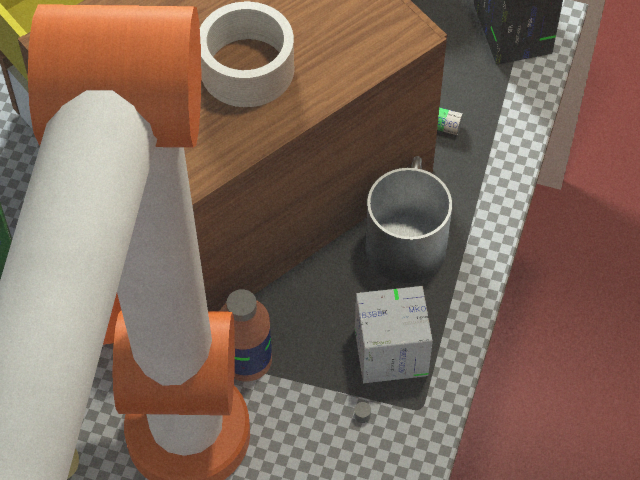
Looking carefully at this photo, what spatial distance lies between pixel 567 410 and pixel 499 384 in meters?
0.11

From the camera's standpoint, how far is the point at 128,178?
3.417 feet

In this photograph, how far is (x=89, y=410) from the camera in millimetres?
1669

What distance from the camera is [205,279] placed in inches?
64.47

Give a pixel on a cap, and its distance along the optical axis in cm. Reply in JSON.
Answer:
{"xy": [362, 412], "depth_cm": 165.1}

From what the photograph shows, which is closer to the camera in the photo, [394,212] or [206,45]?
[206,45]

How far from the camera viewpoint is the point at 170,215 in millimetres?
1207

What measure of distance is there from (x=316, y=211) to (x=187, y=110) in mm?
651

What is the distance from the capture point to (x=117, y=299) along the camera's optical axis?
166.9cm

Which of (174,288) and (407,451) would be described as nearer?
(174,288)

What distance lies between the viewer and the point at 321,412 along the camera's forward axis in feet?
5.47

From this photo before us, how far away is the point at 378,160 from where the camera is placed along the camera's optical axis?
170.7 centimetres

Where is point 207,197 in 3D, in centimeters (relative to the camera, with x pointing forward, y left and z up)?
(151.9, 10.8, 4.1)

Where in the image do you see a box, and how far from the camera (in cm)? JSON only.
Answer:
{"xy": [393, 334], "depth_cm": 162.1}

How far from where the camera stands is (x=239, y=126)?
1556 mm

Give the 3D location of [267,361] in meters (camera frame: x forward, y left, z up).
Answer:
(1.673, 0.055, -0.128)

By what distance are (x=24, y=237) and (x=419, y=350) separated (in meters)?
0.69

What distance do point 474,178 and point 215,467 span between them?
1.531 feet
